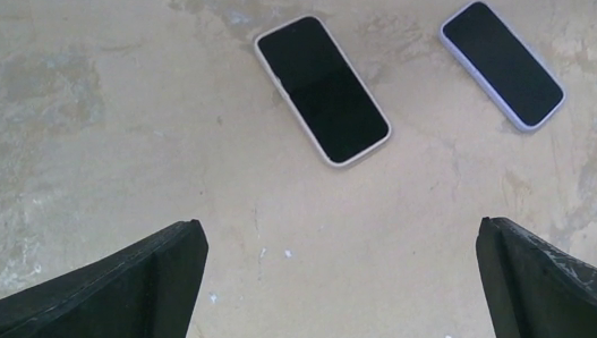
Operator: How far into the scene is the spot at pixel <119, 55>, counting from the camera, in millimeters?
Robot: Approximately 466 mm
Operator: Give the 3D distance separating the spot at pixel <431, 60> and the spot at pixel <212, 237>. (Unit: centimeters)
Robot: Approximately 28.4 cm
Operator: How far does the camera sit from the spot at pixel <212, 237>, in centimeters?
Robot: Approximately 43.5 cm
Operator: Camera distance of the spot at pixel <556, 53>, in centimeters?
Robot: Approximately 52.6 cm
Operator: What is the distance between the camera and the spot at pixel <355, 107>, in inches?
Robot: Approximately 18.4 in
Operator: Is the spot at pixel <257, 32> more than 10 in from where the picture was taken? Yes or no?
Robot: Yes
